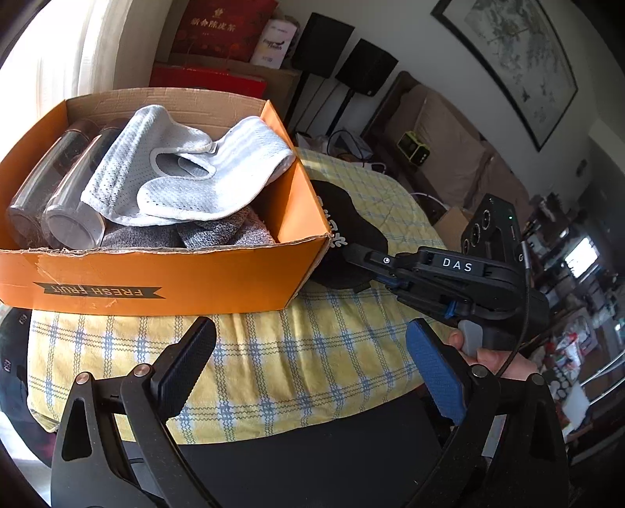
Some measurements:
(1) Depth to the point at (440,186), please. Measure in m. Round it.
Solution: It's about 0.99 meters away.
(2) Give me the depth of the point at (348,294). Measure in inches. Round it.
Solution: Around 10 inches.
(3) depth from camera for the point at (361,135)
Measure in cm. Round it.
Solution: Roughly 111 centimeters.
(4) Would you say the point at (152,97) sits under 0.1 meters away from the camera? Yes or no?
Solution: no
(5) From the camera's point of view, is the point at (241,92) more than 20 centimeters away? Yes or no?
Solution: yes
